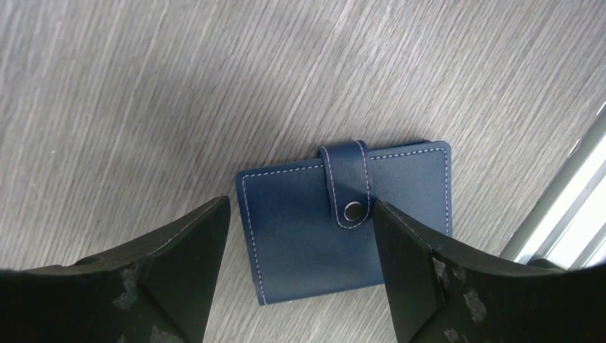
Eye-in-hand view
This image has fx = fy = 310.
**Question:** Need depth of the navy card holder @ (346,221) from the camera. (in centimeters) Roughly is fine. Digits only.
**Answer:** 15

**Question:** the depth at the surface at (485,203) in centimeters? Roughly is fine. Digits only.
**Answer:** 18

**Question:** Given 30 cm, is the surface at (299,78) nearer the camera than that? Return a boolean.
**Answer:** True

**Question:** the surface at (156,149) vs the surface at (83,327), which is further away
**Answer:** surface at (156,149)

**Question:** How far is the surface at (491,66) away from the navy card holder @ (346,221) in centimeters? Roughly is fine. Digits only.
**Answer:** 11

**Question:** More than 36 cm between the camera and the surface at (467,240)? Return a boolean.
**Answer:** False

